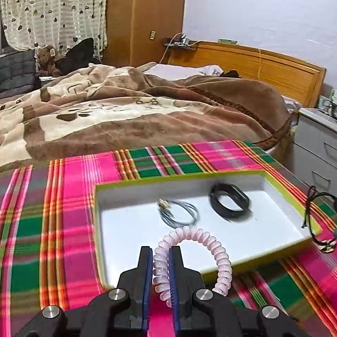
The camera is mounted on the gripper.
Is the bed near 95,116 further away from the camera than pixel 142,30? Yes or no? no
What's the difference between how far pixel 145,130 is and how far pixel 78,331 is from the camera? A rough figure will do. around 633 mm
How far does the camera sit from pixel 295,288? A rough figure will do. around 188 mm
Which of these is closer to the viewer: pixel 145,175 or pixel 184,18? pixel 145,175
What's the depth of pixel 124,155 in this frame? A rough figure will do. around 407 mm
